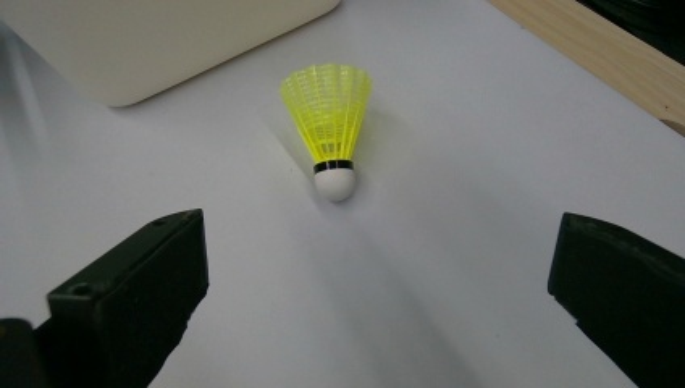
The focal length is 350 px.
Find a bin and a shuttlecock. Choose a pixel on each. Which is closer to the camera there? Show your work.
Bin: pixel (163, 39), depth ~ 25.1 cm
Shuttlecock: pixel (330, 131), depth ~ 22.5 cm
Compare the depths: 22.5 < 25.1
Closer to the camera: shuttlecock
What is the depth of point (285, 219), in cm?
23.6
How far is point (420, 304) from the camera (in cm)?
20.6
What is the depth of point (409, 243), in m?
0.22
